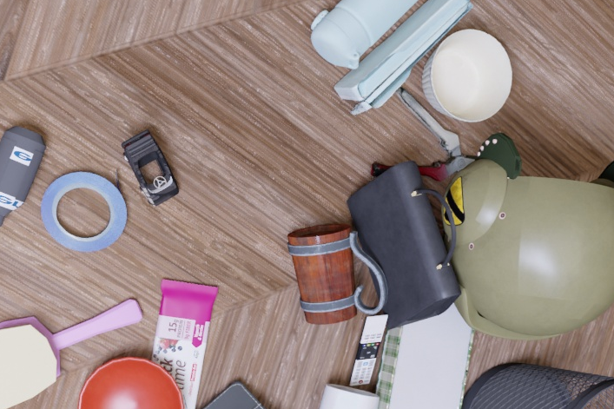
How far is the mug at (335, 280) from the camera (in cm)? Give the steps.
Edges: (323, 224), (345, 321)
True size: about 12.2 cm
Size in the image = sqrt((345 - 323)^2 + (321 - 224)^2) = 99 px
Focal length: about 800 px
Distance from the camera = focal length * true size / size in the image = 800 * 12.2 / 99 = 98.6 cm
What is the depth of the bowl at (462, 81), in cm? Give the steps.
Edges: (467, 29), (467, 122)
True size: about 12.1 cm
Size in the image = 122 - 29 = 93 px
Distance from the camera = focal length * true size / size in the image = 800 * 12.1 / 93 = 104.1 cm
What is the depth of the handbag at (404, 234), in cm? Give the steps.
Edges: (384, 170), (435, 316)
True size: about 18.1 cm
Size in the image = sqrt((435 - 384)^2 + (316 - 170)^2) = 155 px
Distance from the camera = focal length * true size / size in the image = 800 * 18.1 / 155 = 93.4 cm
